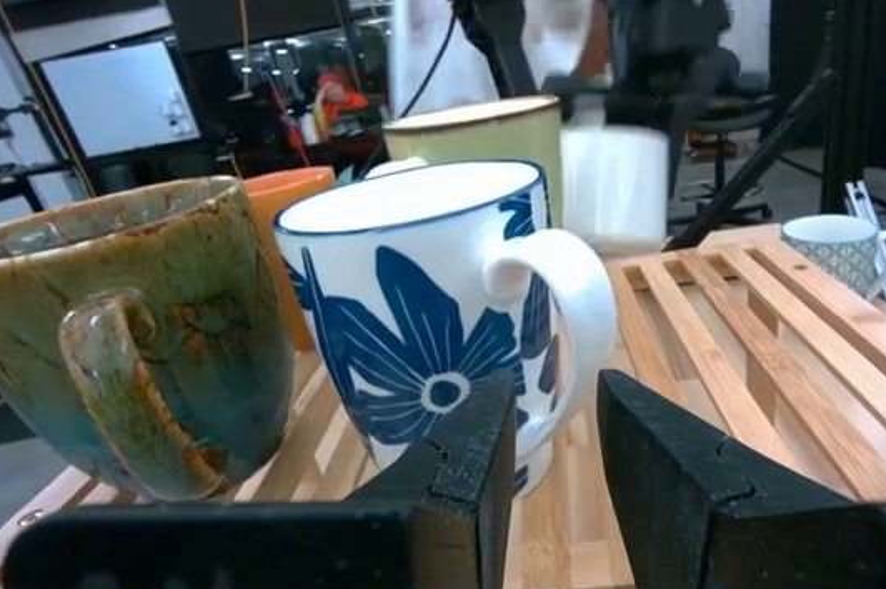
In a left-right flipped copy of this picture, which side would the olive green mug @ column 132, row 353 be on relative to the white handle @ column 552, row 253, right or left? Answer: right
Which way, left or right in the camera's view, would the olive green mug @ column 132, row 353 move if kicked on the side turned toward the white handle? Answer: left
When a scanner sweeps this picture from top to bottom, does it reach the olive green mug @ column 132, row 353 earlier than the white handle? Answer: no
